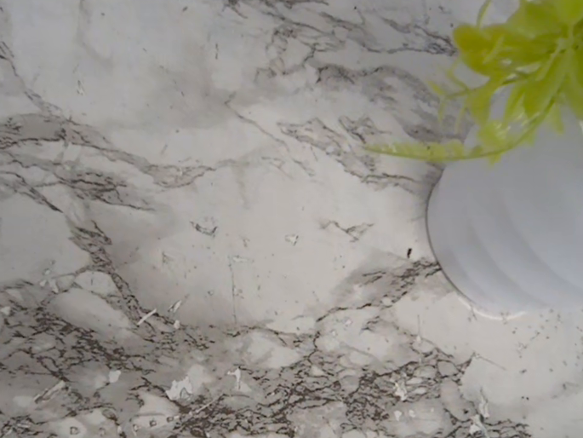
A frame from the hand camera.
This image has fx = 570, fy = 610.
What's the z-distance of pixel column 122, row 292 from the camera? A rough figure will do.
0.26 meters
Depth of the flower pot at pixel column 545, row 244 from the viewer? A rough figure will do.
0.28 meters
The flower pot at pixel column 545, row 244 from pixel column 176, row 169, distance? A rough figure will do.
0.18 meters
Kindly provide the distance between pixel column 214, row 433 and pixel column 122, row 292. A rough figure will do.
0.07 meters
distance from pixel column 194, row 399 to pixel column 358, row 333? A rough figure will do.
0.10 meters
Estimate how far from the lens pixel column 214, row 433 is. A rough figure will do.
0.25 meters
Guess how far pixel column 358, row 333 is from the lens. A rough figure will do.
0.30 meters
